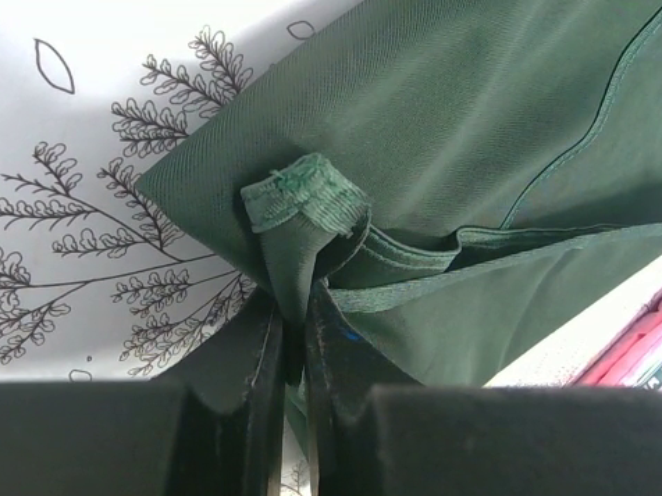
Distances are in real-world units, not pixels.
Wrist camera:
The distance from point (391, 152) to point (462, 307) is 0.103 meters.
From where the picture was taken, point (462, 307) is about 0.225 meters away.
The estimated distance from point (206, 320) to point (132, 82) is 0.070 meters.
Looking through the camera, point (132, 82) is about 0.092 meters away.
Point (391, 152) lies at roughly 0.142 meters from the camera.
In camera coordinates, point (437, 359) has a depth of 0.235 meters.
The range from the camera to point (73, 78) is 0.086 meters.
